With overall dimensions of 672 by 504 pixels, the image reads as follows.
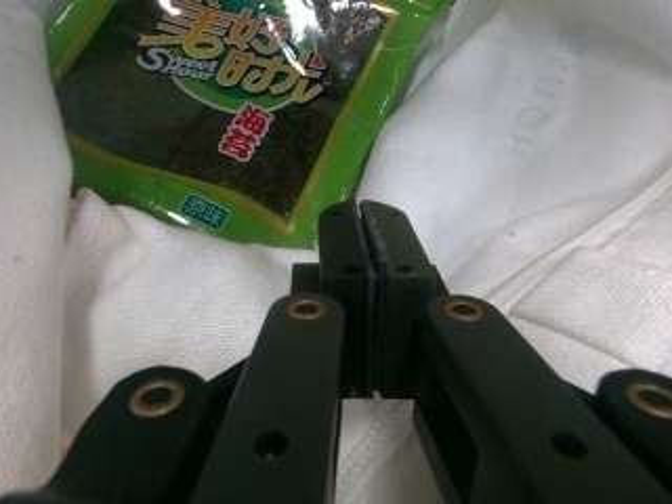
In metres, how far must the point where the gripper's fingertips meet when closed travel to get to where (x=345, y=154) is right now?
0.046

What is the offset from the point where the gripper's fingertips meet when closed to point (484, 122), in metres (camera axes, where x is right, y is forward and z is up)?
(0.045, 0.040, 0.037)

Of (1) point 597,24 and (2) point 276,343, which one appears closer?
(2) point 276,343

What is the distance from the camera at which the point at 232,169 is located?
5.35 inches

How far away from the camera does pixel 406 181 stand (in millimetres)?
127

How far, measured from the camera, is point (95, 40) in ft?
0.456

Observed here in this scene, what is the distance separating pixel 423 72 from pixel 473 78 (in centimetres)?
1.8

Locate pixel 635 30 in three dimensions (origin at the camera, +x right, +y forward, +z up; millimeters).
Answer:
(93, 143, 69)

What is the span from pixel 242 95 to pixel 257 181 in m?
0.031

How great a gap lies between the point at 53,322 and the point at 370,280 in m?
0.054

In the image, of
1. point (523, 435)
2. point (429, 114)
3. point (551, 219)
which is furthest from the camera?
point (429, 114)

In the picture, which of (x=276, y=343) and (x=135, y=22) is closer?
(x=276, y=343)

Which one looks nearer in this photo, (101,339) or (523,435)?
(523,435)

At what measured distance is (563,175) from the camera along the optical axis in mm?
134

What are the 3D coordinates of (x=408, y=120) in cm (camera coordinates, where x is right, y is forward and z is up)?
(2.3, 14.4, 4.1)

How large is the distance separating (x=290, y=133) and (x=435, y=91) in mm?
50

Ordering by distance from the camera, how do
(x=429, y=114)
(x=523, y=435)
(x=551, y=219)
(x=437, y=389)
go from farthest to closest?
(x=429, y=114), (x=551, y=219), (x=437, y=389), (x=523, y=435)

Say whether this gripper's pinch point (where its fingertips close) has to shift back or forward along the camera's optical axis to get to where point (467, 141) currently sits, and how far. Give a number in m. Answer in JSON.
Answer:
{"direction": "forward", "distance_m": 0.033}

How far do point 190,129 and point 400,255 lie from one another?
88 millimetres

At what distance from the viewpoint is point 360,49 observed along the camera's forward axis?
15.7 centimetres

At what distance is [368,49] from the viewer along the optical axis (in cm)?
15.7

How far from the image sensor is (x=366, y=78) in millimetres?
154

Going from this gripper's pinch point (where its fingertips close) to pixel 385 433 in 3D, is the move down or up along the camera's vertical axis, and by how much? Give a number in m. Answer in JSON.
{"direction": "down", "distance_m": 0.038}

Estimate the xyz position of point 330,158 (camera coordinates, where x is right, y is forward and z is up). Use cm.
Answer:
(-0.2, 14.4, 2.9)

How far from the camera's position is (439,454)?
0.071 meters

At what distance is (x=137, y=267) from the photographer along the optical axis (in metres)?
0.094

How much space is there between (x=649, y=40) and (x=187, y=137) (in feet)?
0.472
